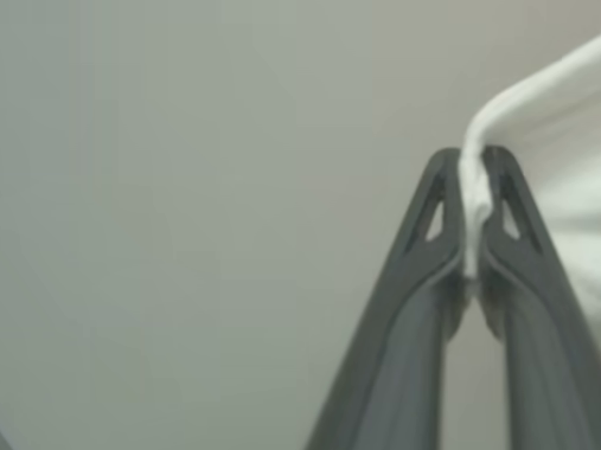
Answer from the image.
Q: Length of the straight line joining point (285, 105) and point (272, 18)?
A) 4.5 cm B) 2.2 cm C) 9.2 cm
A: A
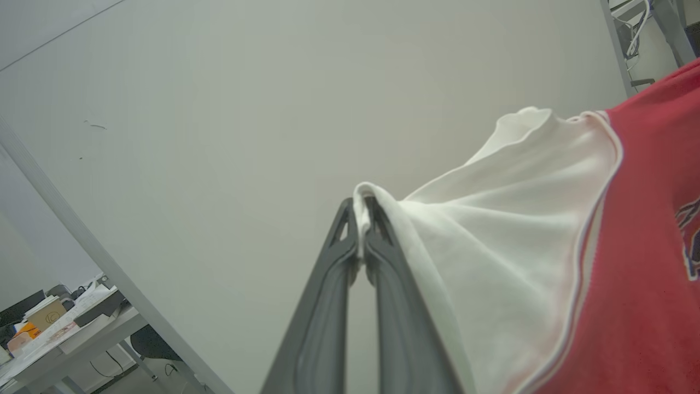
Q: Length of the straight line joining point (172, 71) and point (123, 24)?
A) 6.2 cm B) 8.6 cm
A: B
